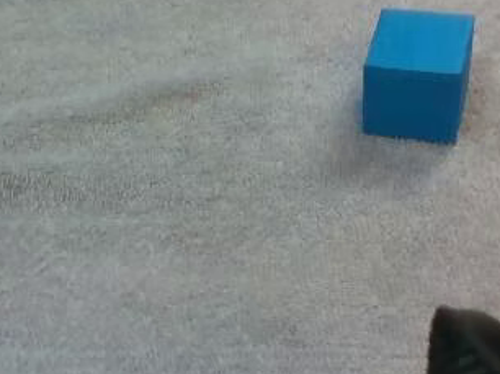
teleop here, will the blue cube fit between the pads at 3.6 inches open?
Yep.

